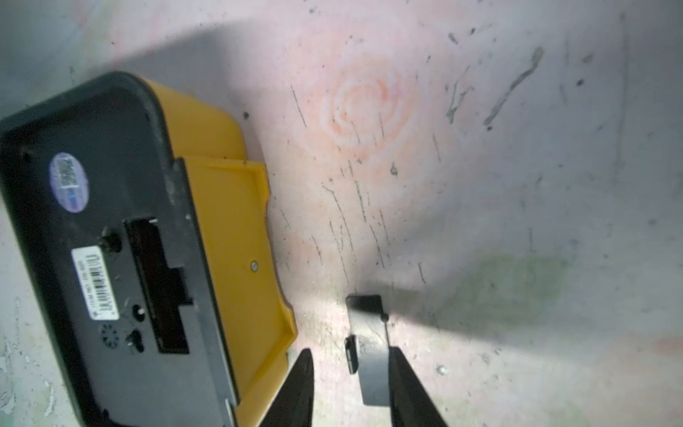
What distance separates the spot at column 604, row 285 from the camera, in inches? 3.5 inches.
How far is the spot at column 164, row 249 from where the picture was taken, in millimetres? 94 millimetres.
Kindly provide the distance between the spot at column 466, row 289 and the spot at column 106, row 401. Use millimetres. 180 millimetres.
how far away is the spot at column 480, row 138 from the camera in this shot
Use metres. 0.091 metres.
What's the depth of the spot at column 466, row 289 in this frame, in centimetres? 10.1 centimetres.
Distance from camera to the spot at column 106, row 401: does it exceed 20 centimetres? Nope.
